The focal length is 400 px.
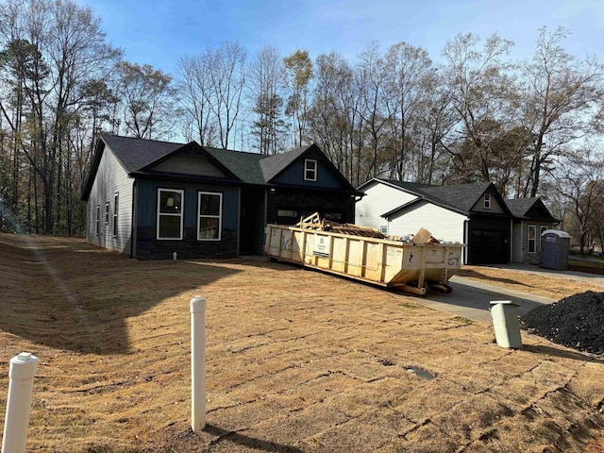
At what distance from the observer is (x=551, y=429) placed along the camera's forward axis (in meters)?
3.76

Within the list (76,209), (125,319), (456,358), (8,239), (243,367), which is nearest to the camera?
(243,367)

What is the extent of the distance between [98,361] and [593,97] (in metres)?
39.2

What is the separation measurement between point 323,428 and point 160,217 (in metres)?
13.4

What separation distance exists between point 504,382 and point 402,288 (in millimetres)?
6709

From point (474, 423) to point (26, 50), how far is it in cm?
3958

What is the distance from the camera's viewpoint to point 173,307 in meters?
7.19

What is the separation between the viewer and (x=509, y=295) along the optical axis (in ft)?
40.7

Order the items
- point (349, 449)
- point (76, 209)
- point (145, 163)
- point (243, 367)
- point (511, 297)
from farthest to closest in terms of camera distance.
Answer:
point (76, 209), point (145, 163), point (511, 297), point (243, 367), point (349, 449)

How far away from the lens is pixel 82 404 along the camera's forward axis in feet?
11.3

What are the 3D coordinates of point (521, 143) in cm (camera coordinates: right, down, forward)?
(1912, -719, 3503)

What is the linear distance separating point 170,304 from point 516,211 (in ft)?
82.6

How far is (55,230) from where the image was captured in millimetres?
35812

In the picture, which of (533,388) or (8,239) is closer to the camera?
(533,388)

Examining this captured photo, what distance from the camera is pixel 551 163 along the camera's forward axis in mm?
36906

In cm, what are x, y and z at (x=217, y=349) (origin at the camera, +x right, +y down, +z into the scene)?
(-103, 151, 492)

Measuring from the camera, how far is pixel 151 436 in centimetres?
295

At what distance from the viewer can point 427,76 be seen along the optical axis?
37.3m

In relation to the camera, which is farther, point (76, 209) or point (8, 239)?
point (76, 209)

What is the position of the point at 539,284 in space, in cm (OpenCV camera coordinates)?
(947, 232, 1605)

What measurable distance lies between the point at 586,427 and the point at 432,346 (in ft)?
6.53

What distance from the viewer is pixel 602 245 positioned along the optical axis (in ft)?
141

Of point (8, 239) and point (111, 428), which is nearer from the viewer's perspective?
point (111, 428)
